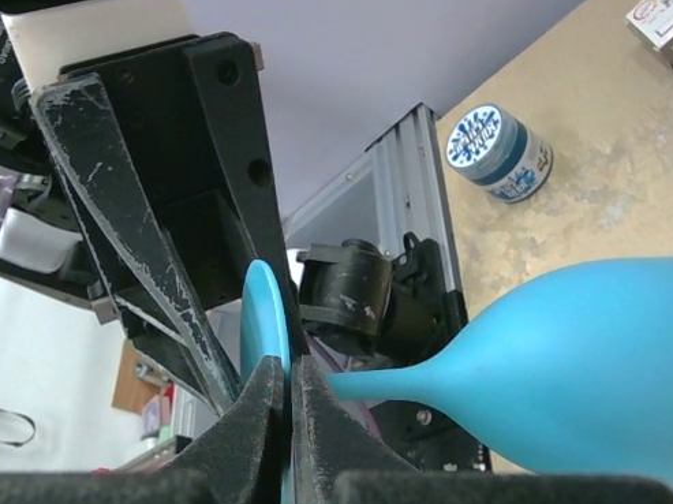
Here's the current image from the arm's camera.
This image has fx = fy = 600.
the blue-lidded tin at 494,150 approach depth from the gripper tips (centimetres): 32.6
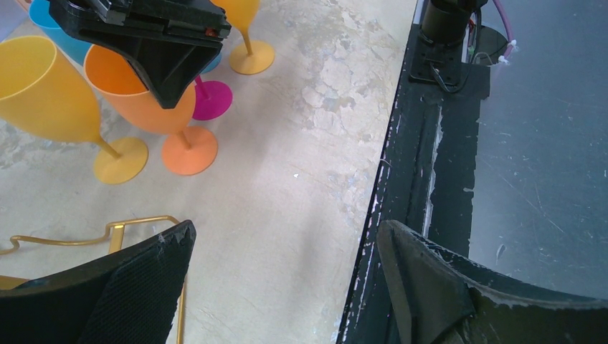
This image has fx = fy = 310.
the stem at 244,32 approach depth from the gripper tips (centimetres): 37.0
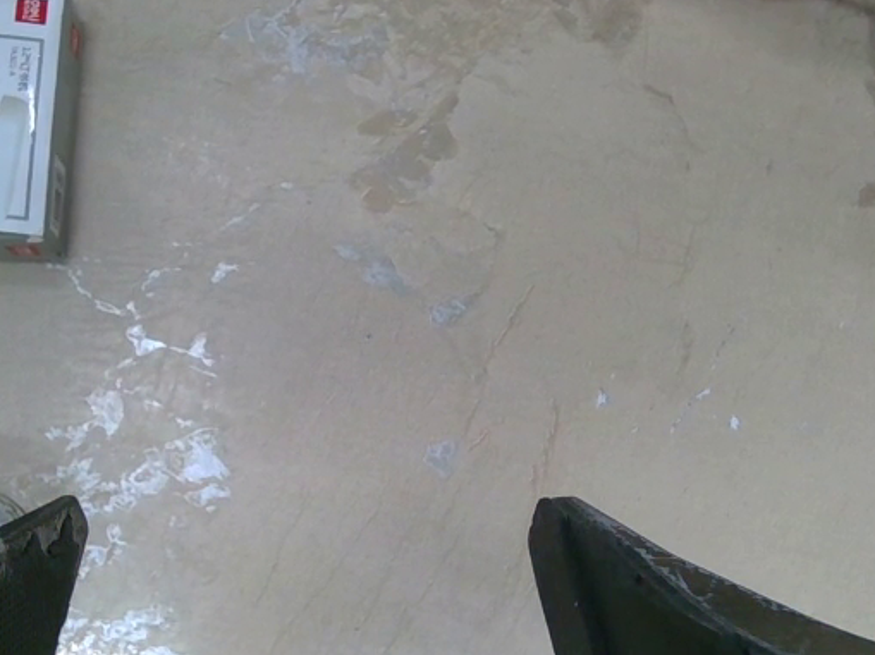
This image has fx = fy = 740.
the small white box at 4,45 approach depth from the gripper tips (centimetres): 23.0
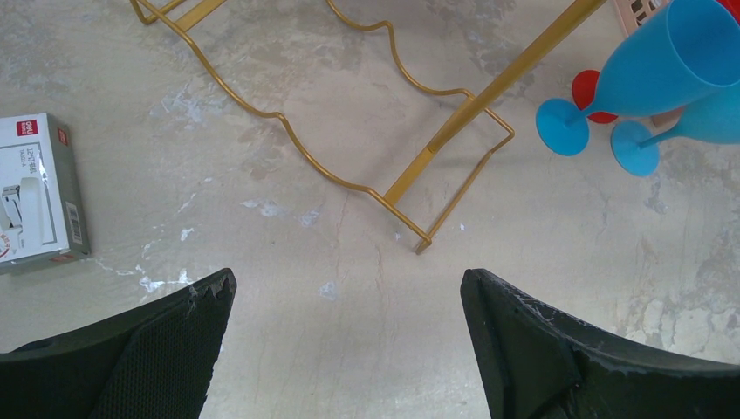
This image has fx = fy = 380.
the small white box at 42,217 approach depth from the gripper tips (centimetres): 9.7
